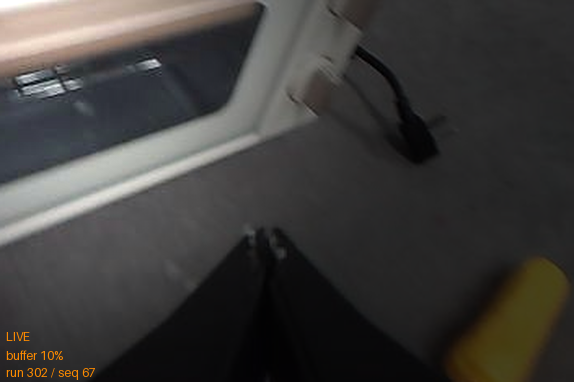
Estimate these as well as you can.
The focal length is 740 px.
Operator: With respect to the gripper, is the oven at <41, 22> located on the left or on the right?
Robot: left
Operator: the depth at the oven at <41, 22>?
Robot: 29.0 cm
